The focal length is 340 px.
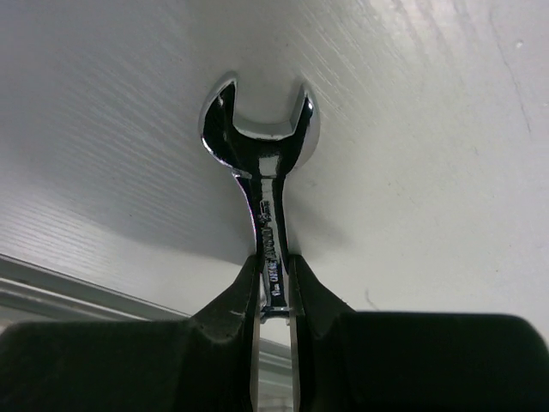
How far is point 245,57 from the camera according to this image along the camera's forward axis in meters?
0.073

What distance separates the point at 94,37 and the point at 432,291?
6.91 inches

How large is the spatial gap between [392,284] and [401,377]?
0.143 m

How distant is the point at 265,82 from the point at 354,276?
0.355ft

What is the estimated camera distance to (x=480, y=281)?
16.4 cm

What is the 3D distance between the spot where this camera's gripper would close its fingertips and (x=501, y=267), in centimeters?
10.5

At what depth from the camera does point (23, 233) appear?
0.126m

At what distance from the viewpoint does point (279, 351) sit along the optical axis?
25.3cm

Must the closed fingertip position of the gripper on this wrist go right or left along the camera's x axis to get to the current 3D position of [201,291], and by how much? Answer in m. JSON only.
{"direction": "left", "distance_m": 0.037}

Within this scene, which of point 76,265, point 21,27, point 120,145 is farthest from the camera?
point 76,265

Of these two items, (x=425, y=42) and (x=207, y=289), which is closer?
(x=425, y=42)

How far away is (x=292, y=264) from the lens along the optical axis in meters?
0.129

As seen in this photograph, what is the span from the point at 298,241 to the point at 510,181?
0.075 meters

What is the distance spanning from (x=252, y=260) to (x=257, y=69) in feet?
0.254

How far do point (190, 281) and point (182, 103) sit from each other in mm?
99

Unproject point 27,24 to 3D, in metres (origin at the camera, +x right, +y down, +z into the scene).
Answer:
(-0.051, -0.037, 0.068)

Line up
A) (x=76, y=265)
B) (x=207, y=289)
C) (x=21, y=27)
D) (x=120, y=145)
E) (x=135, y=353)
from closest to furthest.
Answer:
(x=135, y=353)
(x=21, y=27)
(x=120, y=145)
(x=76, y=265)
(x=207, y=289)

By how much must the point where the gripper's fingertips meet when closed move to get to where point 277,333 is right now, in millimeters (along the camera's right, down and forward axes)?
(1, 58, 71)

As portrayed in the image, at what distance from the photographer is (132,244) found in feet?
0.436

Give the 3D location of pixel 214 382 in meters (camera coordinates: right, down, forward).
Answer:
(-0.010, 0.027, 0.052)

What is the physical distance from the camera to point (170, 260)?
14.3 centimetres

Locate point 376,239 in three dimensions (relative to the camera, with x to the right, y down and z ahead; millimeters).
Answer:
(39, 12, 133)

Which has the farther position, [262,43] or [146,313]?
[146,313]

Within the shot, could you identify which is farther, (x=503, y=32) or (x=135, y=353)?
(x=503, y=32)

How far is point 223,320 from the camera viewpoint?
0.255 feet

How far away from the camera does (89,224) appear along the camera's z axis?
0.401 feet

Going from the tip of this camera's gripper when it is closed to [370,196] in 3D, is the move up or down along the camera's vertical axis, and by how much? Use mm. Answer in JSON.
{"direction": "up", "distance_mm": 27}
